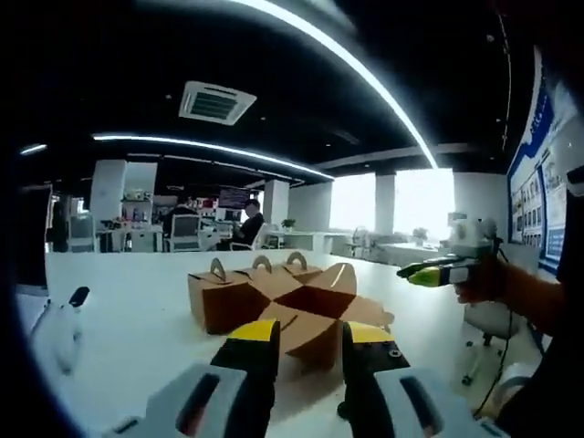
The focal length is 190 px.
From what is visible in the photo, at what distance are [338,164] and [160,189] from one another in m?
4.987

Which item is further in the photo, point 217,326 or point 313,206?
point 313,206

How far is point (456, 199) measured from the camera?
10.695 feet

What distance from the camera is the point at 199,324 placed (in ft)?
0.926

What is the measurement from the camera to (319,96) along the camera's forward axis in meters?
2.060

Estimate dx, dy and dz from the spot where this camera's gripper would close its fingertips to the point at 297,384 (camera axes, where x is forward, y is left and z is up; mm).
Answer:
(54, 8, -126)

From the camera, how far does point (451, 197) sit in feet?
10.989

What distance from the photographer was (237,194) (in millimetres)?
3175

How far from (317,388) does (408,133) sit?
12.377 feet

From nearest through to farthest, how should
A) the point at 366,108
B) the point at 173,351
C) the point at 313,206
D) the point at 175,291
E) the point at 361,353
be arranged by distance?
the point at 361,353, the point at 173,351, the point at 175,291, the point at 366,108, the point at 313,206

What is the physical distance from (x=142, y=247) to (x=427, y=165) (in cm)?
579.7

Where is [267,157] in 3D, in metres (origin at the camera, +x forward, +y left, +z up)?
(4.041, 0.879, 1.764)

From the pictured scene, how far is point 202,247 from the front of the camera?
2464mm

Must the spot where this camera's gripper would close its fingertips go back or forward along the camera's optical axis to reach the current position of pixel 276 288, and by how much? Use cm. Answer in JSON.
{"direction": "forward", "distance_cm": 16.1}

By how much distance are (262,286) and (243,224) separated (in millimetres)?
2263

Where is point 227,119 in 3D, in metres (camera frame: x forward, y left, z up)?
(2.203, 1.122, 1.653)

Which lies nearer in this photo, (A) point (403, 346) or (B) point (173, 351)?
(B) point (173, 351)

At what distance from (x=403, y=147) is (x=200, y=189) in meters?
5.552

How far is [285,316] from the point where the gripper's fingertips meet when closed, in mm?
103

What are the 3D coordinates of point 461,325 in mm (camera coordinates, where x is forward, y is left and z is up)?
(280, -333, -193)

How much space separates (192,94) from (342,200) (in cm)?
448.5

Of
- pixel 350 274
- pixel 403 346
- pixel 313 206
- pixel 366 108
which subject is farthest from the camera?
pixel 313 206

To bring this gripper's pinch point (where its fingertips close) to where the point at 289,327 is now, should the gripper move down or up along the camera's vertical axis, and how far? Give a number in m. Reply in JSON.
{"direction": "down", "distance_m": 0.049}

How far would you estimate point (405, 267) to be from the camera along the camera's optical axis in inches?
11.10

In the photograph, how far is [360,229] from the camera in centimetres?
477.7

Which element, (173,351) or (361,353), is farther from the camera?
(173,351)

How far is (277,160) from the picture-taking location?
4.231 m
